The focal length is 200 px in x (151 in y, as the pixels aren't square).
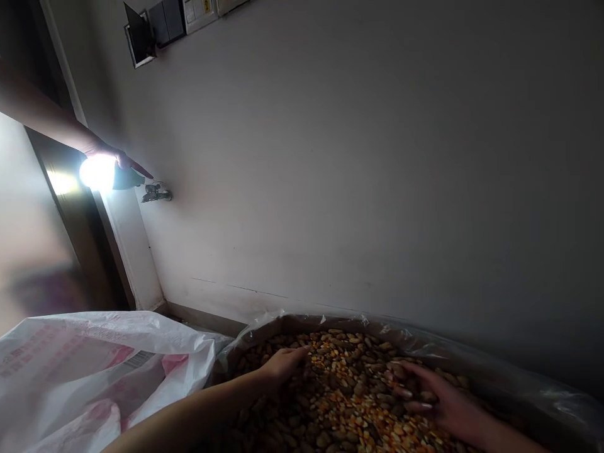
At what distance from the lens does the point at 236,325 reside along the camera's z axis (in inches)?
27.20

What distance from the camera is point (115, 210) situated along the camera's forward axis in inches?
19.25

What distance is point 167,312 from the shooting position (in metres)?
0.75

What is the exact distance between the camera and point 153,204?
1.845ft

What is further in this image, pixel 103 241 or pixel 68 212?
pixel 103 241

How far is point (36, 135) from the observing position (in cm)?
30.2

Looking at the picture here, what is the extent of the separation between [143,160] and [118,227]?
316mm

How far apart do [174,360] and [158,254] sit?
460 millimetres

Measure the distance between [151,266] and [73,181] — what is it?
0.49 metres

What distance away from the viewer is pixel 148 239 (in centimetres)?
62.5

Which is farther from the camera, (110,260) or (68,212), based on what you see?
(110,260)

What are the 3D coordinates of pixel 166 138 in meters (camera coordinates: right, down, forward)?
(-0.399, -0.368, 0.506)

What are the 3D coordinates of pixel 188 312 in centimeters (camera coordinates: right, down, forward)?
(-44.9, 47.8, 72.1)

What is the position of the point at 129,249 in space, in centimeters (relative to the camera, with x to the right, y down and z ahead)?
(-60.5, 11.7, 55.9)

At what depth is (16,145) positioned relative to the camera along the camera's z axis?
0.900ft

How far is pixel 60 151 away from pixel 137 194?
255 mm

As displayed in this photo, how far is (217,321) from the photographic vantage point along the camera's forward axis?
27.91 inches

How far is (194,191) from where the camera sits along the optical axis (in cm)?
54.7

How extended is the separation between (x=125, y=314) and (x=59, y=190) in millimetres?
506

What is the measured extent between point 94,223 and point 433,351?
37.28 inches

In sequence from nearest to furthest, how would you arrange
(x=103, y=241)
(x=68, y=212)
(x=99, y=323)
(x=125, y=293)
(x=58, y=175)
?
1. (x=99, y=323)
2. (x=58, y=175)
3. (x=68, y=212)
4. (x=103, y=241)
5. (x=125, y=293)

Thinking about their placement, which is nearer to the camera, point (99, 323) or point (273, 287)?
point (99, 323)

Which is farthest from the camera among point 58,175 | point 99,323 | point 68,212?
point 68,212
